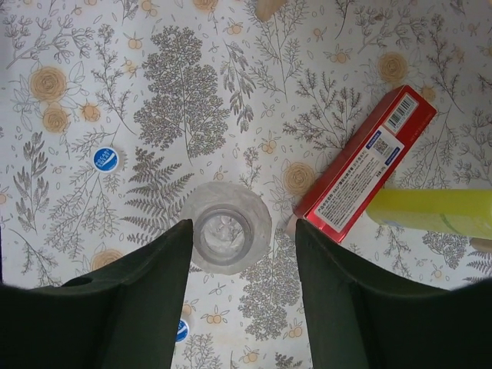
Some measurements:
in this photo, which way does the blue cap @ column 106, row 157 have to slide to end up at the yellow squeeze bottle: right or left?
right
Does the blue cap @ column 106, row 157 stay within the width that fits between gripper fingers opened to 4 centimeters?
Yes
